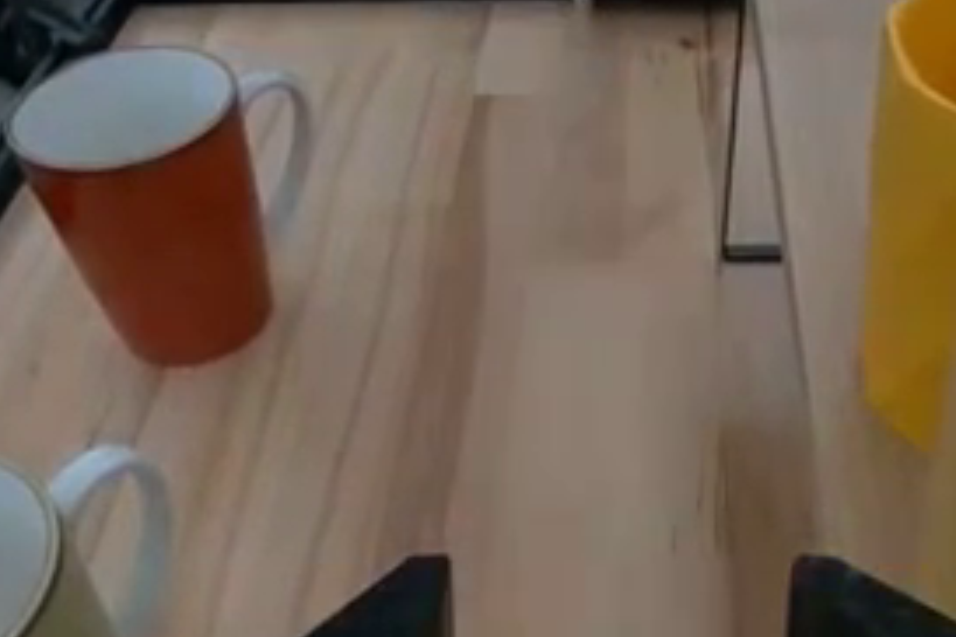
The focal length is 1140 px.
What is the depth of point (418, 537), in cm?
45.8
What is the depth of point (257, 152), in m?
0.648
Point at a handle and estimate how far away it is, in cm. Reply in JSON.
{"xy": [103, 460], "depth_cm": 36.2}
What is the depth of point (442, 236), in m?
0.585
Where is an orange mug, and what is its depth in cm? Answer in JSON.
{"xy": [127, 134], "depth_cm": 45.9}
